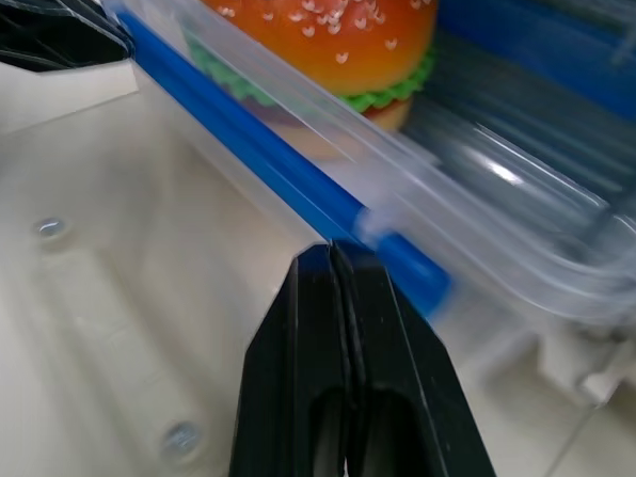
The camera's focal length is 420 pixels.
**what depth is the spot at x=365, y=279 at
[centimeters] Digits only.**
7.2

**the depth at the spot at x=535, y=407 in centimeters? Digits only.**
15.2

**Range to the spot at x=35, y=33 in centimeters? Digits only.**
11.1

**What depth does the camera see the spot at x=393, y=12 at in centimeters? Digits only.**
15.5

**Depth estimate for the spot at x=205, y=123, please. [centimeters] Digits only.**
13.4

